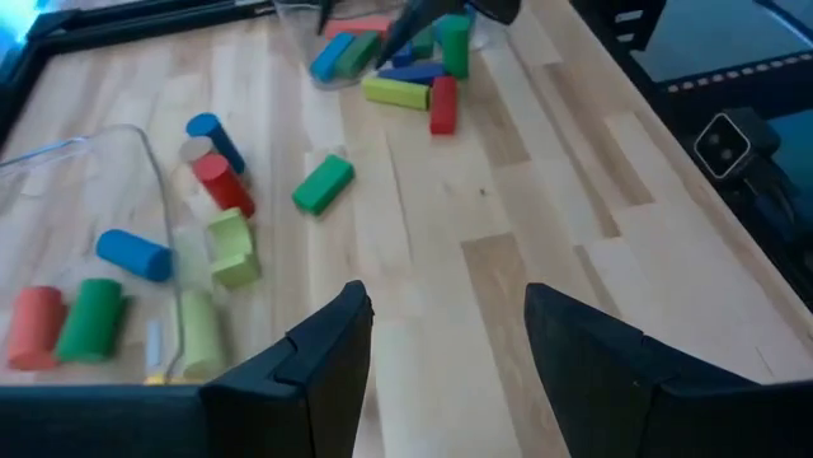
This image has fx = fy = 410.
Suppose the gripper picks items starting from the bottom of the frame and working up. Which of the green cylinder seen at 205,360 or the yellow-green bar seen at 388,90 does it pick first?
the green cylinder
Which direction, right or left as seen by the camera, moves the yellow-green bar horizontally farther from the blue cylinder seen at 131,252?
right
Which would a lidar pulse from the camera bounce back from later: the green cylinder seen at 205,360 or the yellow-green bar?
the yellow-green bar
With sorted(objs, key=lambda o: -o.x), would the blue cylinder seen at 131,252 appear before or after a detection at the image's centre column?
after
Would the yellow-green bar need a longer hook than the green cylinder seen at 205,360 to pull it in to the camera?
yes
